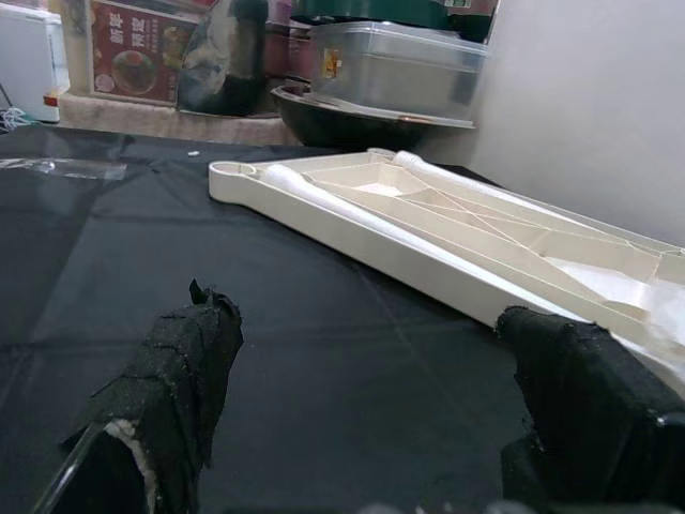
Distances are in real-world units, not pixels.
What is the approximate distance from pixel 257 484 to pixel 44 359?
141 mm

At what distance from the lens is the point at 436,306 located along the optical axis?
0.366 meters

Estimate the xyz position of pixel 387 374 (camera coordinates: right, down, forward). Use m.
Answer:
(0.025, 0.072, 0.273)

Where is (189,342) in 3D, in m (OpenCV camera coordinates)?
(-0.028, 0.015, 0.078)

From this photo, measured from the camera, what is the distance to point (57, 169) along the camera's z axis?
0.489 metres

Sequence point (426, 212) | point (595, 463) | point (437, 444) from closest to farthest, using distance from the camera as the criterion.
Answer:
point (595, 463) < point (437, 444) < point (426, 212)

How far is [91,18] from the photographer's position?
856 mm

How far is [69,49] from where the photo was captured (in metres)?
0.881

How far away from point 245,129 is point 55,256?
73.4cm

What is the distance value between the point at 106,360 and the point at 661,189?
26.93 inches

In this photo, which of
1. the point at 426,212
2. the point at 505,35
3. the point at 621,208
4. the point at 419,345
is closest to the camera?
the point at 419,345

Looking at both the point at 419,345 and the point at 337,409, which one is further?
the point at 419,345

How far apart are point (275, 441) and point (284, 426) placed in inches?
0.40

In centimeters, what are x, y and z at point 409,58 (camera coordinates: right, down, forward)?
(10.8, -35.0, 76.0)

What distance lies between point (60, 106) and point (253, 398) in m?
0.905

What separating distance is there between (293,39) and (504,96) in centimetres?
52.3

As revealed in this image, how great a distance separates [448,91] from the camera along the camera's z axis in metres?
0.821

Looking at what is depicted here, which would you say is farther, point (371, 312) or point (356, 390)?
point (371, 312)

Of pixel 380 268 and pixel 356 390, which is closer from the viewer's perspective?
pixel 356 390

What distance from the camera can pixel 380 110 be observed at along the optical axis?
2.495ft

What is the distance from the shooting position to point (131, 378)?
68mm

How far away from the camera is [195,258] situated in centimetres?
36.3

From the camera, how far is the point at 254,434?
21.4cm
